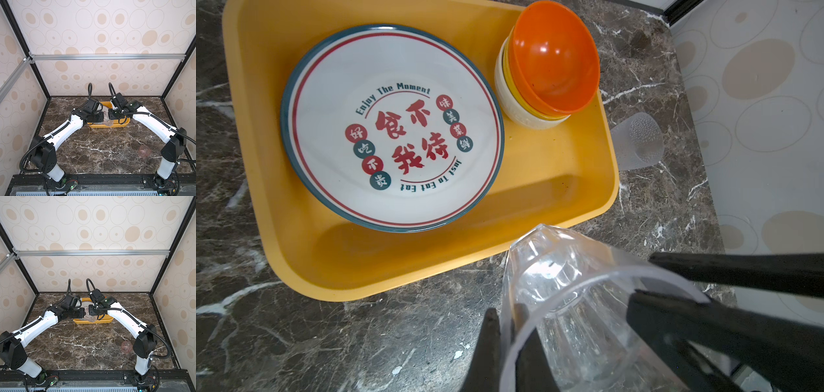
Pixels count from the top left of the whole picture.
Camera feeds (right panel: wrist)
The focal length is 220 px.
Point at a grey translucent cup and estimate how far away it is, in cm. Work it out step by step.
Location: (636, 142)
Edge pixels: (632, 115), (644, 167)
Span in pixels = √((644 - 632)² + (167 - 115)²) = 53 px
True span ≈ 7.1 cm
Depth = focal length × true span / span in pixels = 220 × 7.1 / 53 = 29.5 cm
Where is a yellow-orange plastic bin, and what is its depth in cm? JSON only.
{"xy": [331, 271], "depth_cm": 18.3}
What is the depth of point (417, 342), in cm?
23.9
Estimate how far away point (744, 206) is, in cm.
50.9
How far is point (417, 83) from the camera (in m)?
0.244
